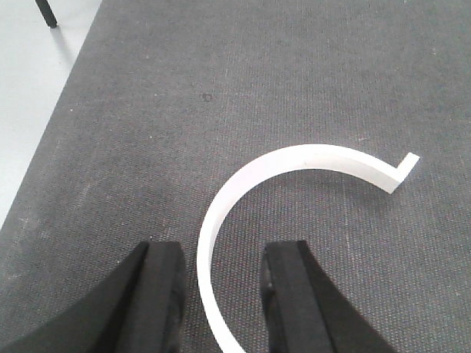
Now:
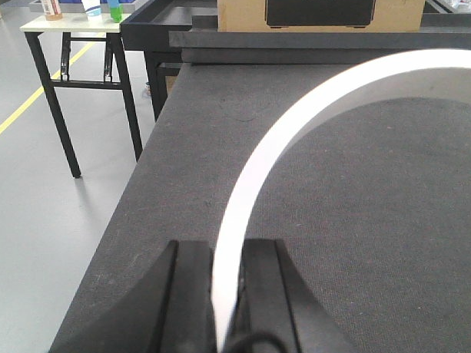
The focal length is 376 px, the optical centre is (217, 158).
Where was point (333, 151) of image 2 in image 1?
[415, 2]
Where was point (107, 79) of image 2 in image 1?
out of view
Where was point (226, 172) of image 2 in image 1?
[236, 37]
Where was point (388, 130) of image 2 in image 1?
out of view
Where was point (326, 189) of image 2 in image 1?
[406, 72]
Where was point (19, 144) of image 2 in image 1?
out of view
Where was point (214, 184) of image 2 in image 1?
[217, 59]
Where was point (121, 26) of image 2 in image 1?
out of view
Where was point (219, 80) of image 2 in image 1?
out of view
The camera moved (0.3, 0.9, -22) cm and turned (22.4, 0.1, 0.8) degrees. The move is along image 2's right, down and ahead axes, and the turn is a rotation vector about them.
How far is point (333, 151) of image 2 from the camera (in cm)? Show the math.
In image 1: (415, 2)
Lens distortion: small
Without the rotation = (415, 2) rotated by (-22.4, -0.1, -0.8) degrees = (398, 155)
Disparity in x = 398 - 333 = 65 px
Pixels from centre = 398 - 217 = 181 px
Depth = (focal length * move right - pixels from centre * move ahead) / disparity = (376 * 0.3 - 181 * (-22)) / 65 = (112.8 - (-3982)) / 65 = 4094.8 / 65 = 63.0 cm
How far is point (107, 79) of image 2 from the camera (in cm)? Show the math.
In image 1: out of view, so can't triangulate
Depth by eye: about 171.2 cm
